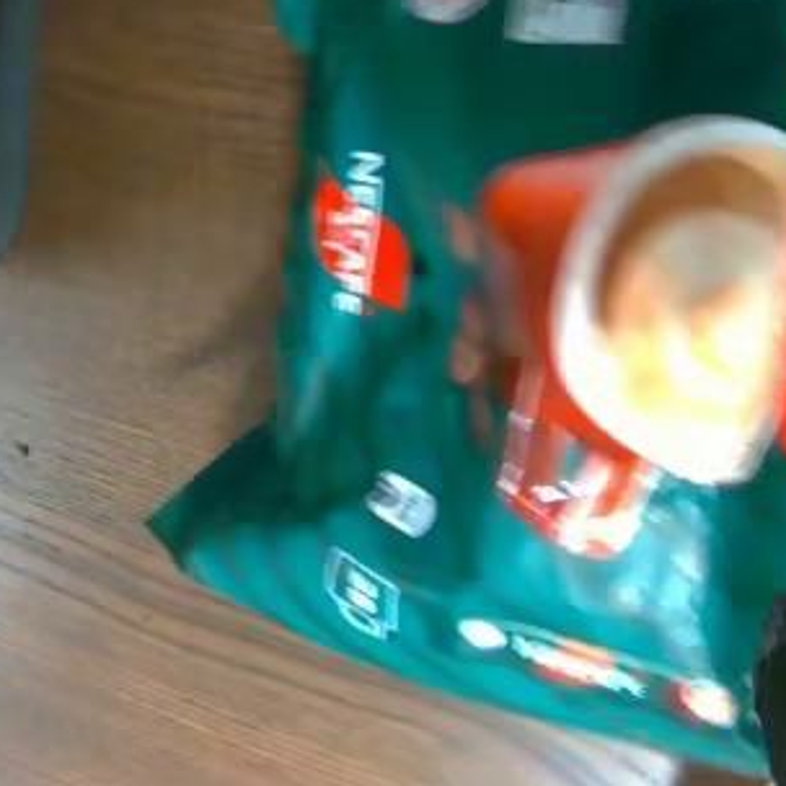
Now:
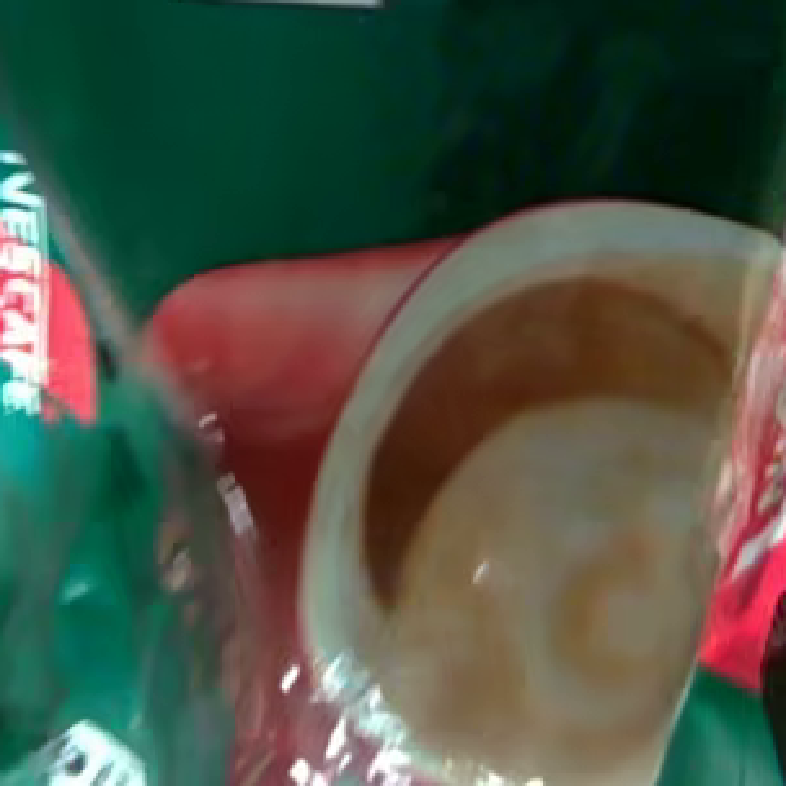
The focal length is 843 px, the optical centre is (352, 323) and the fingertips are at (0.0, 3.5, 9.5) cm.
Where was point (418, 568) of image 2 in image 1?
[621, 304]
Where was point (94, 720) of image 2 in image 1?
[399, 473]
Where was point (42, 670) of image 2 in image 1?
[365, 450]
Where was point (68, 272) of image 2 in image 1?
[393, 220]
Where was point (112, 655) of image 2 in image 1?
[413, 435]
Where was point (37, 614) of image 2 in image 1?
[356, 422]
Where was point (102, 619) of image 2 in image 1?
[405, 416]
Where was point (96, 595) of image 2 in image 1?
[402, 401]
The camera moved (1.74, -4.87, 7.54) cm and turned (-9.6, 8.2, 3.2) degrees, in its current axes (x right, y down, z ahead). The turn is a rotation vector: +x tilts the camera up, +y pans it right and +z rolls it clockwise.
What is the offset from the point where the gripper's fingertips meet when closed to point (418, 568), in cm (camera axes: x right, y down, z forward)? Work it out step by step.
Match in image 1: (621, 304)
Lens distortion: small
Without the rotation = (621, 304) rotated by (9.6, -8.2, -3.2) degrees = (491, 152)
Parallax in y = 152 - 568 = -416 px
Pixels from centre = 152 - 323 = -171 px
Depth = (focal length * move down - pixels from centre * move ahead) / parallax = (843 * (-4.87) - (-171) * 7.54) / (-416) = (-4105.41 - (-1289.34)) / (-416) = -2816.07 / (-416) = 6.8 cm
Right of the camera = (x - centre x) * depth / focal length = (418 - 352) * 6.8 / 843 = 0.5 cm
Down from the camera = (y - centre y) * depth / focal length = (568 - 323) * 6.8 / 843 = 2.0 cm
From the fingertips = (right, down, depth) - fingertips = (0.5, 2.0, 6.8) - (0.0, 3.5, 9.5) = (0.5, -1.5, -2.7) cm
Would the fingertips close on that exact spot? no
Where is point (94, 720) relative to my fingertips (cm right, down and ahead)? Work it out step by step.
Match in image 1: (399, 473)
Lens distortion: small
Without the rotation = (399, 473) rotated by (9.6, -8.2, -3.2) degrees = (282, 331)
Parallax in y = 331 - 720 = -389 px
Pixels from centre = 331 - 323 = 8 px
Depth = (focal length * move down - pixels from centre * move ahead) / parallax = (843 * (-4.87) - 8 * 7.54) / (-389) = (-4105.41 - 60.32) / (-389) = -4165.73 / (-389) = 10.7 cm
Right of the camera = (x - centre x) * depth / focal length = (94 - 352) * 10.7 / 843 = -3.3 cm
Down from the camera = (y - centre y) * depth / focal length = (720 - 323) * 10.7 / 843 = 5.0 cm
From the fingertips = (right, down, depth) - fingertips = (-3.3, 5.0, 10.7) - (0.0, 3.5, 9.5) = (-3.3, 1.5, 1.2) cm
Would the fingertips close on that exact spot? no
